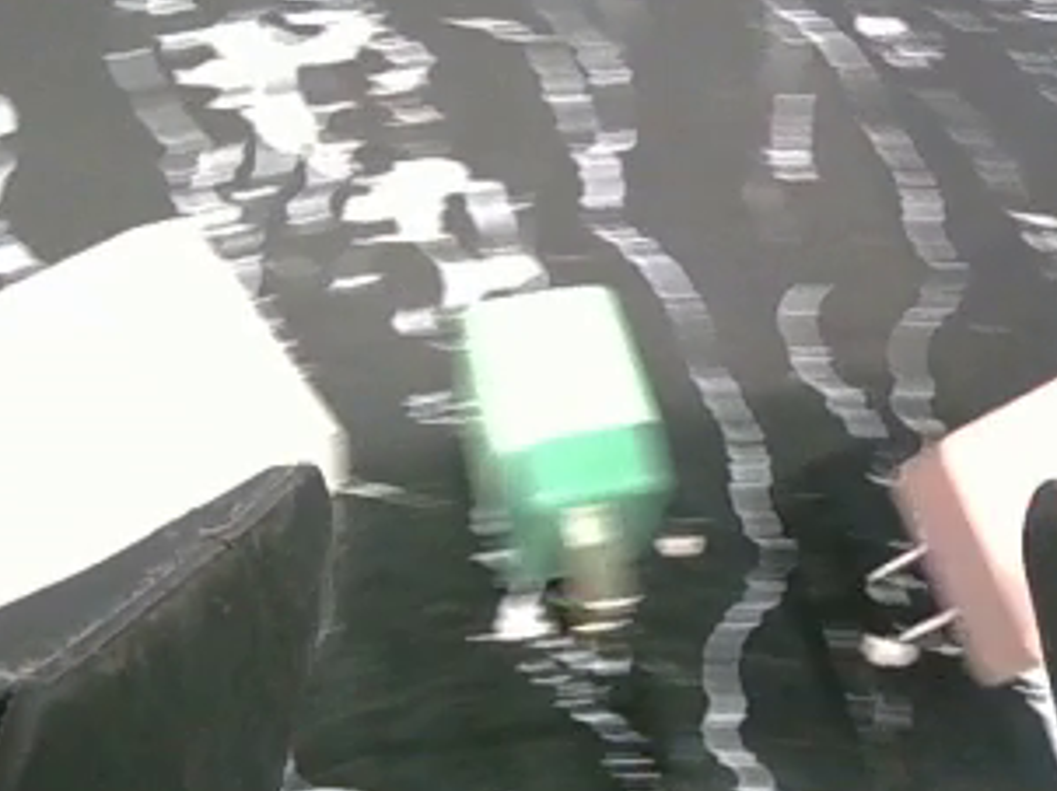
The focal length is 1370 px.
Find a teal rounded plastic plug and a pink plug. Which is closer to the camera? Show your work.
Teal rounded plastic plug: at (561, 428), depth ~ 24.8 cm
Pink plug: at (964, 488), depth ~ 22.5 cm
Depths: 22.5 < 24.8
Closer: pink plug
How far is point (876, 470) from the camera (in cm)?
30.4
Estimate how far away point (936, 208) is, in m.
0.34
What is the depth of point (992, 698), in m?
0.28
